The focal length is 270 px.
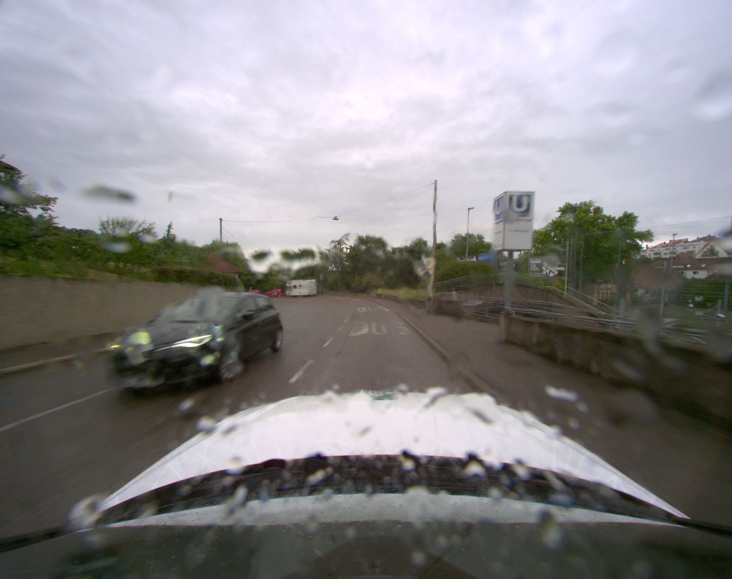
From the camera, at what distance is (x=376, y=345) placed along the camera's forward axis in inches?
297

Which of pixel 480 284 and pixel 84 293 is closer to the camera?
pixel 84 293

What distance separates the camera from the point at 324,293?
1974 inches

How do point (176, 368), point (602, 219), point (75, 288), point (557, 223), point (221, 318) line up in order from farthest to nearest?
point (557, 223) → point (602, 219) → point (75, 288) → point (221, 318) → point (176, 368)

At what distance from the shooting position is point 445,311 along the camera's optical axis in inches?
632

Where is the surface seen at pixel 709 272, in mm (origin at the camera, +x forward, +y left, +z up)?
(15850, -19580, 880)

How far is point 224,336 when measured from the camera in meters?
4.79

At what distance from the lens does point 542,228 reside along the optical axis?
57238mm

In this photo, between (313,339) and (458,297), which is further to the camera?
(458,297)

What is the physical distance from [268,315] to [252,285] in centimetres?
5620

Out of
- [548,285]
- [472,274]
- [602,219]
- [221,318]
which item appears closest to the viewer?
[221,318]

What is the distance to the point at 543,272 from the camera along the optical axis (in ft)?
85.3

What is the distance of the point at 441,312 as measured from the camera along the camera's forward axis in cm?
1647

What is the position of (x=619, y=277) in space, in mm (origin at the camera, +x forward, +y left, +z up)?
(19964, -18113, 770)

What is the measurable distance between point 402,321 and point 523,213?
25.6ft

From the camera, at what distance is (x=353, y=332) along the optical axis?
10.3 metres

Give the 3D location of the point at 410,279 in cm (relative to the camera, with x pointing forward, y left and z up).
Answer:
(5670, -821, 168)

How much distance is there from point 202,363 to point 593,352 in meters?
6.39

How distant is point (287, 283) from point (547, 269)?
39.7 m

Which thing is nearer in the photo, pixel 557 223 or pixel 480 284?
pixel 480 284

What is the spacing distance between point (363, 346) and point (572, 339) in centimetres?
476

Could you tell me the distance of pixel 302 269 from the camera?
5435cm

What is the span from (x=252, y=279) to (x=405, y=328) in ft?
172
